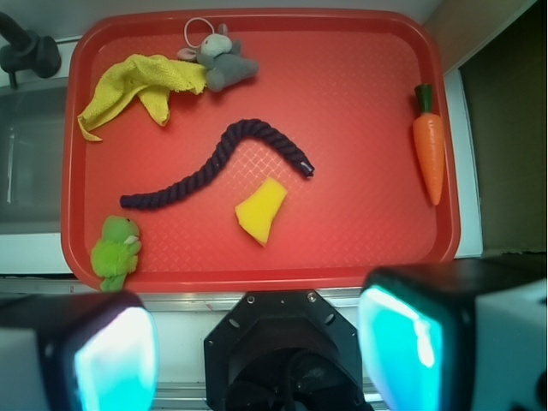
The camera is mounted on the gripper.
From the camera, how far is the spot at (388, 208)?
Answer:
Roughly 301 millimeters.
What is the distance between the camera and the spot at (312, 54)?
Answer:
The camera is 318 millimeters from the spot at (312, 54).
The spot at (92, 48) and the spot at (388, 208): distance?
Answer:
Around 379 millimeters.
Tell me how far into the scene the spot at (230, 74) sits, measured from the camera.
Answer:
Depth: 292 millimeters.
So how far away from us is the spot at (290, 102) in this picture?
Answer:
It's 311 millimeters away.
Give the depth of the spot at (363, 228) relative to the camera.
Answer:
It's 299 millimeters away.
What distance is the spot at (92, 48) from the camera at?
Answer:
Close to 307 millimeters.
